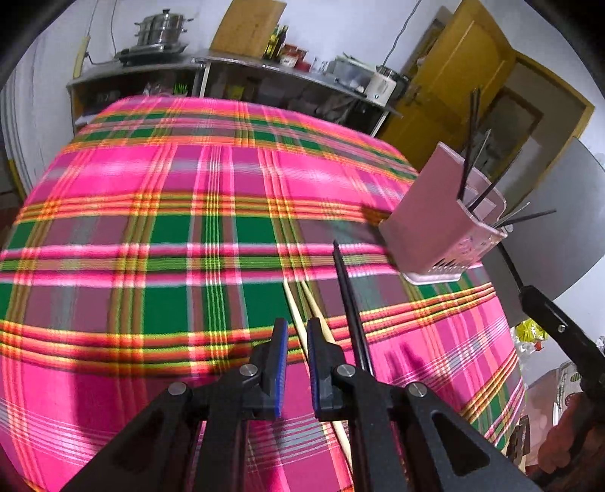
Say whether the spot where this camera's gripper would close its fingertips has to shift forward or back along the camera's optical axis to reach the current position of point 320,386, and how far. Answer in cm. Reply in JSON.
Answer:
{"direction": "back", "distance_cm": 5.9}

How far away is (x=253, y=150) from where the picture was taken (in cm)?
29.5

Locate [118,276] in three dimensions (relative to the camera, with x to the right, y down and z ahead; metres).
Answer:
(-0.141, 0.009, 0.141)

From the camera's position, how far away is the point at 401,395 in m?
0.064

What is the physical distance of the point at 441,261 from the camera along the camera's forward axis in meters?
0.234

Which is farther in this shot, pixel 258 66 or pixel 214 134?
pixel 258 66

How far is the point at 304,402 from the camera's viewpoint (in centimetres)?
14.4

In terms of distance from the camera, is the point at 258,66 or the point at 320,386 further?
the point at 258,66

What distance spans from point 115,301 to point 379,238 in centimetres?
28.6

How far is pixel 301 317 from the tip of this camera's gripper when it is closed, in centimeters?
5.2

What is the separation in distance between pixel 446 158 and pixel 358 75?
4.468 ft

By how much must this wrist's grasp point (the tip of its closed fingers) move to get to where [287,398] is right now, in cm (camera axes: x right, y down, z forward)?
(-0.8, 5.8, 1.2)

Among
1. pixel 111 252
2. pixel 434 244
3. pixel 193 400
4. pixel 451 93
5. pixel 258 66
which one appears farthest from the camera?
pixel 451 93

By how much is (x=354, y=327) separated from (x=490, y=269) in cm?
115.5

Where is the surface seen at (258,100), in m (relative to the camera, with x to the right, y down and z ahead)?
(-0.258, -1.020, 1.165)

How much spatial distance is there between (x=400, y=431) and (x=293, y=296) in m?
0.143

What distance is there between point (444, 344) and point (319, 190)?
24.6 cm

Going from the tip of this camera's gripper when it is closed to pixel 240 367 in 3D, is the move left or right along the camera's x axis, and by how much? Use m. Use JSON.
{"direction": "left", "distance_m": 0.022}

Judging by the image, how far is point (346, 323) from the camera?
0.635ft

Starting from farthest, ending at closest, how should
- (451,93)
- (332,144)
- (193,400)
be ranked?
(451,93) > (332,144) > (193,400)

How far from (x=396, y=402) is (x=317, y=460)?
11.1 cm

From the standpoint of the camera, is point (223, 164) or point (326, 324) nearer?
point (326, 324)

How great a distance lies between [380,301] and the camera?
0.221 m

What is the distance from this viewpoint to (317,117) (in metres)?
1.345

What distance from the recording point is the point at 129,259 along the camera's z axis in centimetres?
15.2

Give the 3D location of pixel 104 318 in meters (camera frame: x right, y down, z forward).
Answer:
(-0.141, 0.039, 0.120)

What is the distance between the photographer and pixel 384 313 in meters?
0.214
